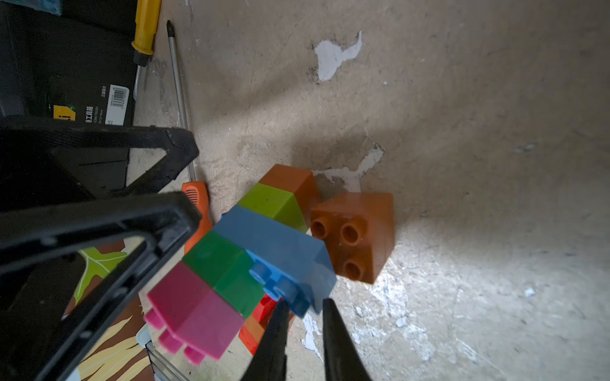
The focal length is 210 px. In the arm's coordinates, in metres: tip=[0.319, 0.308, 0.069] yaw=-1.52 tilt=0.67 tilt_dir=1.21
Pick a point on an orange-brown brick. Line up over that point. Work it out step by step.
Orange-brown brick: at (352, 220)
Going straight down, the gripper lands at: (305, 311)
Offset right in the image ≈ 0.014 m
Offset up in the image ≈ 0.038 m
Image right, in the arm's axes = (cos(yaw), sin(yaw)) = (cos(-1.52), sin(-1.52)) = (0.051, -0.999)
Image up, in the arm's axes = (-sin(yaw), cos(yaw)) = (0.999, 0.051)
Move = offset right × image right + offset up × image up = 0.014 × (0.051, -0.999) + 0.038 × (0.999, 0.051) = (0.039, -0.012) m
New position = tip + move = (0.319, 0.308) + (0.039, -0.012) = (0.358, 0.296) m
Distance to move = √(0.039² + (-0.012)²) = 0.041 m
Lined up before moving (within 0.02 m)? 0.041 ≥ 0.02, so no
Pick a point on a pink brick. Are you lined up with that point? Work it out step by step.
Pink brick: at (202, 320)
Going straight down, the gripper lands at: (305, 311)
Offset right in the image ≈ -0.028 m
Offset up in the image ≈ 0.003 m
Image right, in the arm's axes = (cos(yaw), sin(yaw)) = (cos(-1.52), sin(-1.52)) = (0.051, -0.999)
Image up, in the arm's axes = (-sin(yaw), cos(yaw)) = (0.999, 0.051)
Move = offset right × image right + offset up × image up = -0.028 × (0.051, -0.999) + 0.003 × (0.999, 0.051) = (0.002, 0.028) m
New position = tip + move = (0.319, 0.308) + (0.002, 0.028) = (0.321, 0.336) m
Distance to move = √(0.002² + 0.028²) = 0.028 m
Lined up (within 0.02 m)? 0.028 ≥ 0.02, so no
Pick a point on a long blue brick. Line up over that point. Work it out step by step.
Long blue brick: at (293, 266)
Going straight down, the gripper lands at: (305, 311)
Offset right in the image ≈ -0.002 m
Offset up in the image ≈ 0.022 m
Image right, in the arm's axes = (cos(yaw), sin(yaw)) = (cos(-1.52), sin(-1.52)) = (0.051, -0.999)
Image up, in the arm's axes = (-sin(yaw), cos(yaw)) = (0.999, 0.051)
Move = offset right × image right + offset up × image up = -0.002 × (0.051, -0.999) + 0.022 × (0.999, 0.051) = (0.022, 0.003) m
New position = tip + move = (0.319, 0.308) + (0.022, 0.003) = (0.341, 0.311) m
Distance to move = √(0.022² + 0.003²) = 0.022 m
Lined up before moving (within 0.02 m)? 0.022 ≥ 0.02, so no
